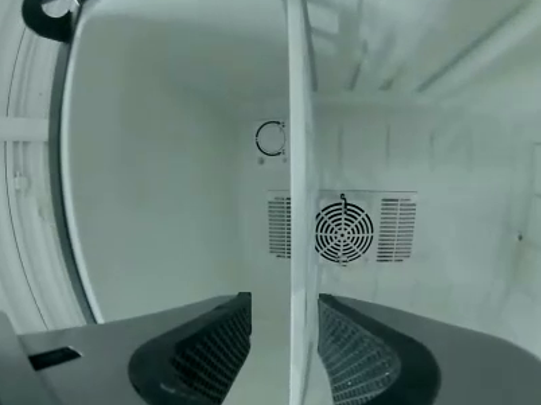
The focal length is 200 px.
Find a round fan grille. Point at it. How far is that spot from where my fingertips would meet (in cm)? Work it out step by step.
Where the fingertips would meet: pixel (266, 290), depth ≈ 10.7 cm
Round fan grille: pixel (343, 230), depth ≈ 24.9 cm
Forward = object depth − fingertip depth = 24.9 − 10.7 = 14.2 cm
Right of the fingertips ≈ 9.0 cm
Down from the fingertips ≈ -0.8 cm
Straight-line distance = √(forward² + right² + down²) = √(14.2² + 9.0² + (-0.8)²) = 16.8 cm
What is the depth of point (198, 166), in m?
0.20
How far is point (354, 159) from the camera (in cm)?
23.8
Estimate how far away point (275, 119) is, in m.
0.25
